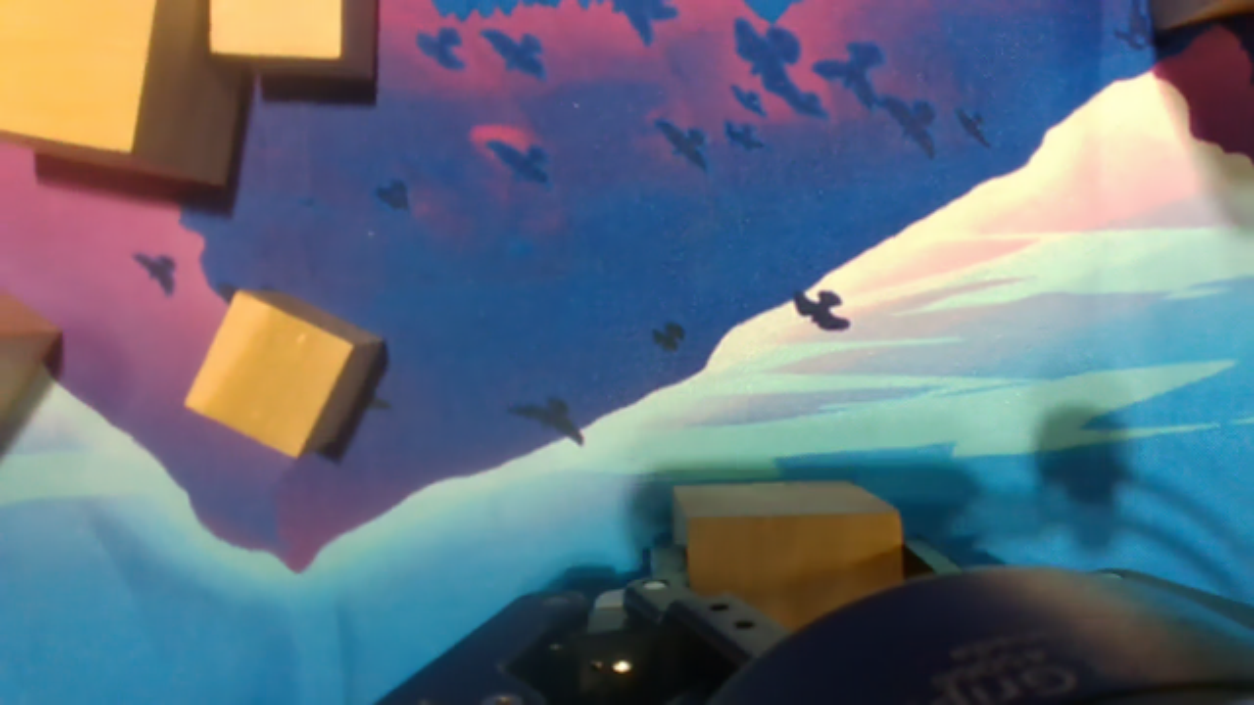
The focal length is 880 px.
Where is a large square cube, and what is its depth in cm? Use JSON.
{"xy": [794, 545], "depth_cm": 17.5}
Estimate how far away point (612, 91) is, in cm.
23.5
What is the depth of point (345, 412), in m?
0.23
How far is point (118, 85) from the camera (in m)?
0.18
